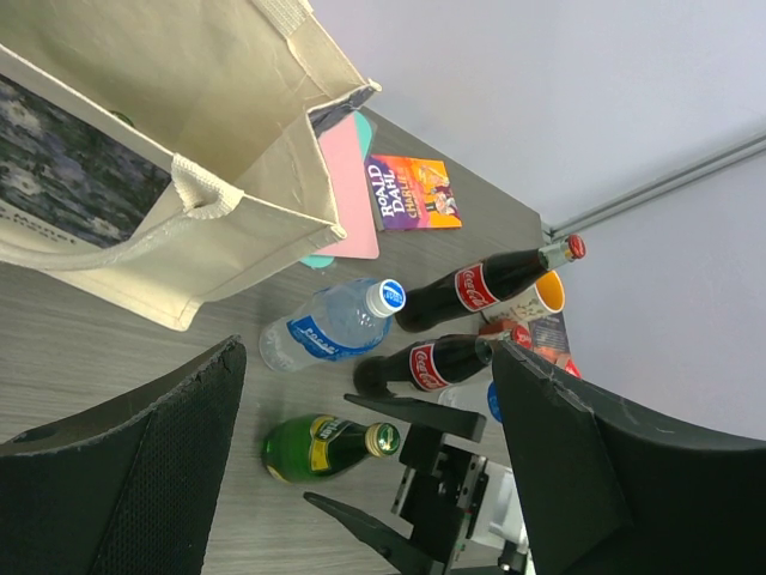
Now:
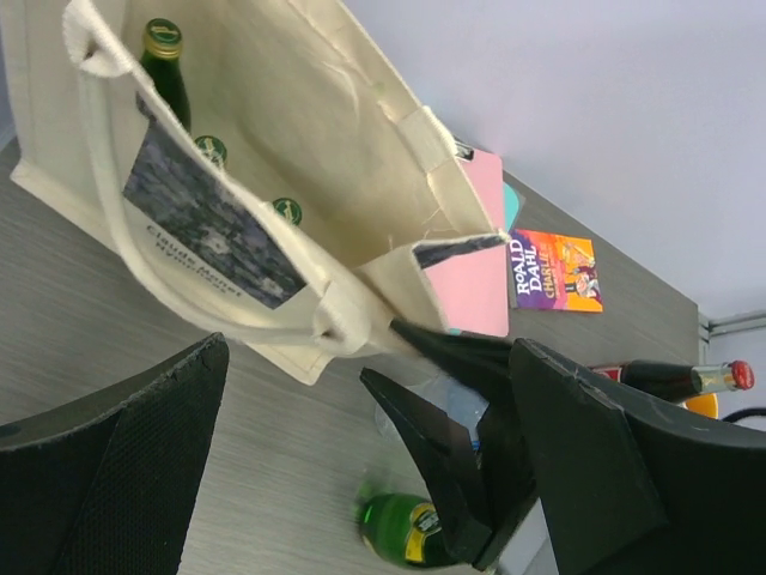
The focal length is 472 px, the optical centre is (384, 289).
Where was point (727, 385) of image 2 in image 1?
[567, 258]
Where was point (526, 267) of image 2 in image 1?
[387, 191]
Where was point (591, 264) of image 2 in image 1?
[446, 183]
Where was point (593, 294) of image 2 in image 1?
[451, 211]
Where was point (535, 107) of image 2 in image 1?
[373, 27]
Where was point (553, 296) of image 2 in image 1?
[416, 216]
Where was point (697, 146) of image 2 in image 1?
[520, 59]
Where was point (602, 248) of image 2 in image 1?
[454, 169]
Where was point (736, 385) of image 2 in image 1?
[573, 256]
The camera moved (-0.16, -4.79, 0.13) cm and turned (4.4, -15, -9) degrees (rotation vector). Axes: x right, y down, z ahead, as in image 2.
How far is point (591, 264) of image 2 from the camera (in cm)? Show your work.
In image 1: (446, 183)
Lens distortion: small
With the camera's turn undone = (446, 183) rotated by (-4.4, 15, 9) degrees = (592, 236)
Parallax in y = 236 - 264 = -28 px
Pixels from centre = 236 - 289 = -53 px
Depth = (focal length * move down - pixels from centre * move ahead) / parallax = (472 * (-4.79) - (-53) * 0.13) / (-28) = (-2260.88 - (-6.89)) / (-28) = -2253.99 / (-28) = 80.5 cm
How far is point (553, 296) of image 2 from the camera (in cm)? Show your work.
In image 1: (416, 216)
Lens distortion: small
With the camera's turn undone = (416, 216) rotated by (-4.4, 15, 9) degrees = (553, 266)
Parallax in y = 266 - 296 = -30 px
Pixels from centre = 266 - 289 = -23 px
Depth = (focal length * move down - pixels from centre * move ahead) / parallax = (472 * (-4.79) - (-23) * 0.13) / (-30) = (-2260.88 - (-2.99)) / (-30) = -2257.89 / (-30) = 75.3 cm
